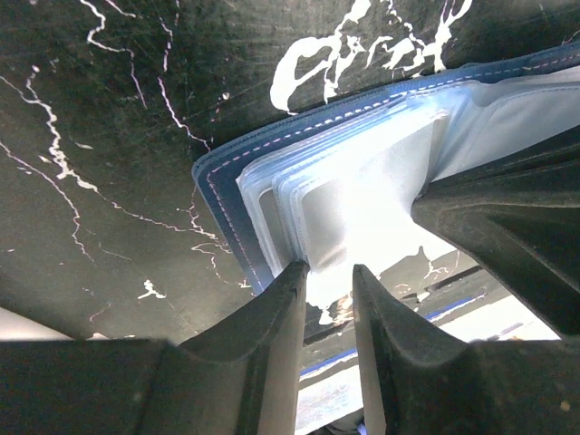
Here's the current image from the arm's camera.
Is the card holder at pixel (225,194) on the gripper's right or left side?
left
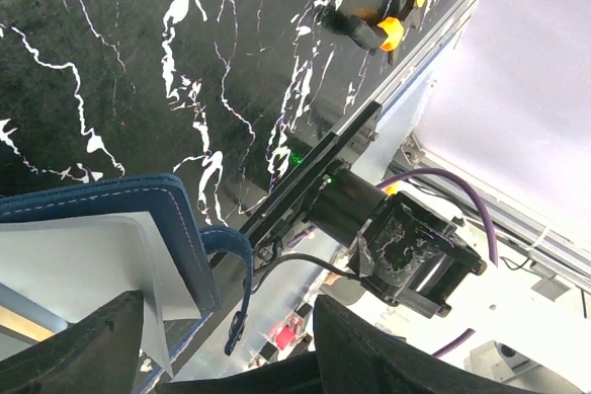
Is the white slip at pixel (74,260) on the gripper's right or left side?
left
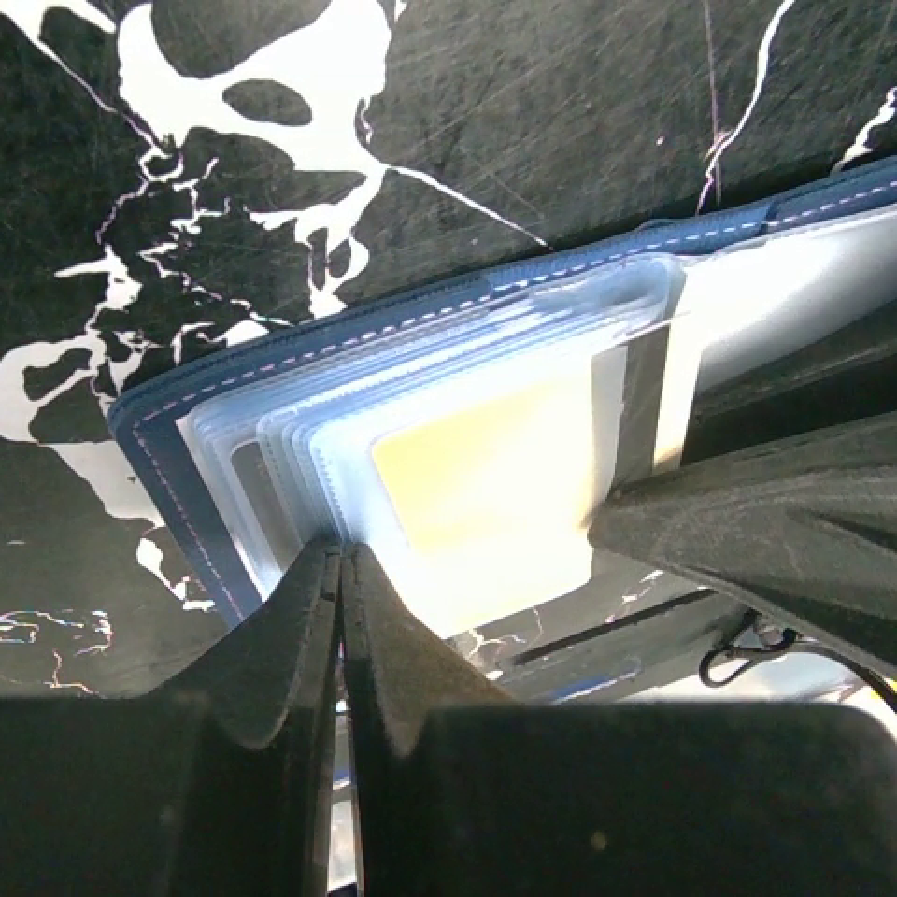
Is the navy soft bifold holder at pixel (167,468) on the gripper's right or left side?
left
